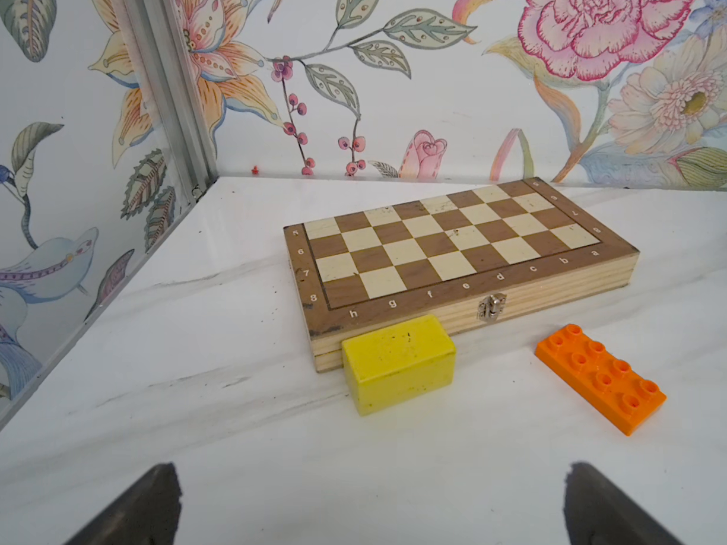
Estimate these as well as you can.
Measured at the fingertips, my distance to the orange block is 0.185 metres.
